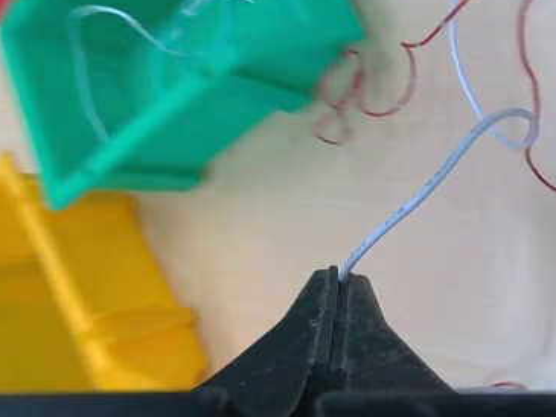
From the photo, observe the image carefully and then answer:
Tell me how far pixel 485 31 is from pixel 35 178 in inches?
10.16

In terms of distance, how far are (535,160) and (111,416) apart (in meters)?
0.26

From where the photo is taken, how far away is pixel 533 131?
258mm

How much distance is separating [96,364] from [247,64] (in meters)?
0.17

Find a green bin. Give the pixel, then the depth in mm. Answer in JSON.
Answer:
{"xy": [178, 28], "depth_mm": 382}

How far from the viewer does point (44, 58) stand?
1.197ft

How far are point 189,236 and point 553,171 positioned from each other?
22.3cm

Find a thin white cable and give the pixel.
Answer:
[439,177]

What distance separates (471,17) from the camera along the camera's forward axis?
276 mm

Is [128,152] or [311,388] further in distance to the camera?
[128,152]

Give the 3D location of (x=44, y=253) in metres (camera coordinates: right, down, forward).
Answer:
(-0.123, 0.024, 0.337)

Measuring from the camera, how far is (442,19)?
0.28m

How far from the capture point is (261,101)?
11.87 inches

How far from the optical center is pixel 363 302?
116 mm

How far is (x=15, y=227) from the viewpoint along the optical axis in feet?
1.36

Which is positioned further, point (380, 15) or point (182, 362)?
point (182, 362)

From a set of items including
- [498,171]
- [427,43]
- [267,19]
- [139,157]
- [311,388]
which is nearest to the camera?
[311,388]

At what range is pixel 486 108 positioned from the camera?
27.2 cm

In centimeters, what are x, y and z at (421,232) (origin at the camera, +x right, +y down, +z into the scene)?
(7.2, 1.2, 29.1)
